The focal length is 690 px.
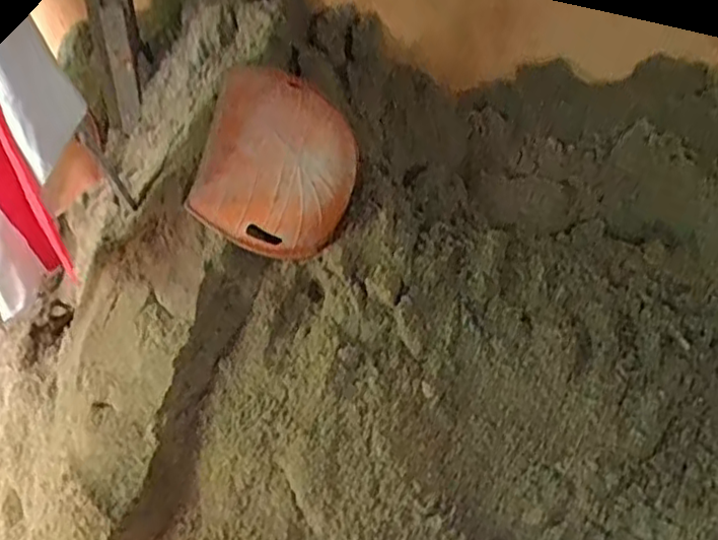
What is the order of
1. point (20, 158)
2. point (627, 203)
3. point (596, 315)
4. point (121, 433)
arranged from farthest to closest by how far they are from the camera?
point (627, 203) → point (596, 315) → point (121, 433) → point (20, 158)

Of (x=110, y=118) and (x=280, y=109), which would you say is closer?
(x=280, y=109)

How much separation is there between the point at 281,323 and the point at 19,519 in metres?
0.709

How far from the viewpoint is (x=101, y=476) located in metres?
1.428

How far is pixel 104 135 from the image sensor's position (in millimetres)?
1779

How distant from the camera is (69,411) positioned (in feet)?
4.953

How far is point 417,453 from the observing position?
1458mm

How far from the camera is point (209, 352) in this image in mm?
1497

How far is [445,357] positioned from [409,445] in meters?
0.207

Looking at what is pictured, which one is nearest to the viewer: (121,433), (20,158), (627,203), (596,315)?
(20,158)

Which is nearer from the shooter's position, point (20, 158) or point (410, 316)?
point (20, 158)

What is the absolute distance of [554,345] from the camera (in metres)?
1.552

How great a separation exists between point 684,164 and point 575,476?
91.6 centimetres

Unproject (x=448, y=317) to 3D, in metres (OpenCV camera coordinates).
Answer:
(0.204, 0.107, 1.568)

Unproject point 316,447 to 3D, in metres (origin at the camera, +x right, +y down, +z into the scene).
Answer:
(-0.089, 0.374, 1.454)

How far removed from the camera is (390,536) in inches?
55.74

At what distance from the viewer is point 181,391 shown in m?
1.481

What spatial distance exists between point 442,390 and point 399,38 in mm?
1401

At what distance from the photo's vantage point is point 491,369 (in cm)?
153.0

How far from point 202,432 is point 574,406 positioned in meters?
0.812

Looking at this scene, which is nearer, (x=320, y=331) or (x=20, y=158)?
(x=20, y=158)

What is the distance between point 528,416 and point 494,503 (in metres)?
0.203

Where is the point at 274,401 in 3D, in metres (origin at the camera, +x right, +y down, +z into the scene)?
(-0.183, 0.285, 1.491)
